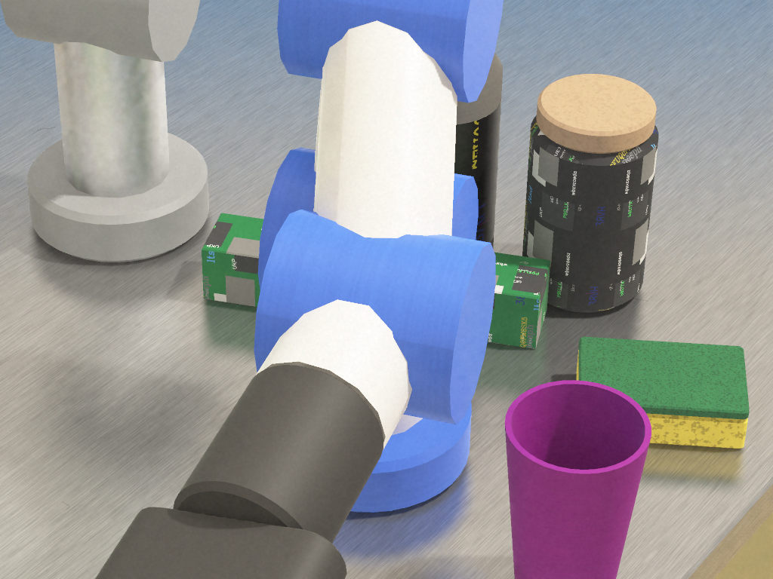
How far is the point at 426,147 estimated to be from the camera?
97.4cm

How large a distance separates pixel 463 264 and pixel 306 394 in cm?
10.0

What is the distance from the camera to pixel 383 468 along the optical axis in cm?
108.9

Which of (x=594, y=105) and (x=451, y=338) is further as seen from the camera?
(x=594, y=105)

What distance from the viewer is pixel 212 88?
4.807ft

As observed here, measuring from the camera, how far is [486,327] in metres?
1.00

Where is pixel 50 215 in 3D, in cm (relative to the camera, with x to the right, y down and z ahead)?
(-20.7, -4.6, 128.4)

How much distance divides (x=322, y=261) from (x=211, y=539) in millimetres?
151

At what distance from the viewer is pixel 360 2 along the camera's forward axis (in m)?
0.99

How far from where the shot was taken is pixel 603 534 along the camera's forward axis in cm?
100.5

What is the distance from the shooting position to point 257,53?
4.941ft

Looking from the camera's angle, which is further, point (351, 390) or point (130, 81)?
point (130, 81)

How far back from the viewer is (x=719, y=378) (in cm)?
116.2

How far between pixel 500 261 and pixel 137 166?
0.763 feet

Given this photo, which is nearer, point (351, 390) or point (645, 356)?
point (351, 390)

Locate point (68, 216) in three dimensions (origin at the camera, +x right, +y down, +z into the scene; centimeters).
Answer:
(-19.5, -4.5, 127.6)

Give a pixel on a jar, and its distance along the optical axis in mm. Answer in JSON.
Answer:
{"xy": [591, 189], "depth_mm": 1198}

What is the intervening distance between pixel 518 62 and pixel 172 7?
1.164 ft
